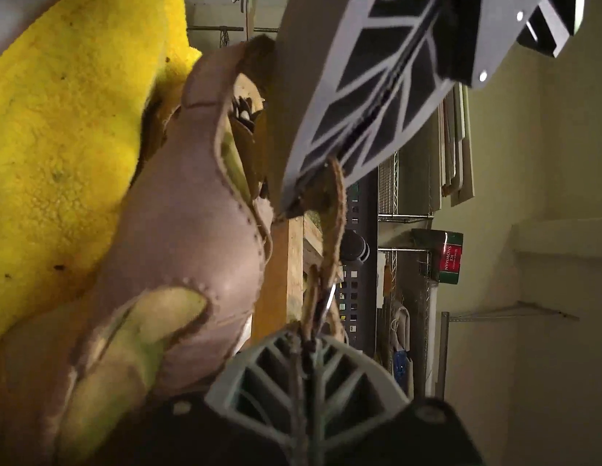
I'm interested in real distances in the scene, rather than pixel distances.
The direct distance between the point at <487, 43> and the point at <397, 274> works out to 2.33 meters.
In camera coordinates, the point at <347, 97> has a depth of 0.09 meters.
The point at <508, 121> and the point at <395, 283> are 1.55 meters apart.
The distance of the point at <347, 97> from the point at <592, 4> is about 3.32 meters.
The range from the camera to the point at <397, 274> is 2.31 meters.
The depth at the point at <487, 43> is 0.08 meters.
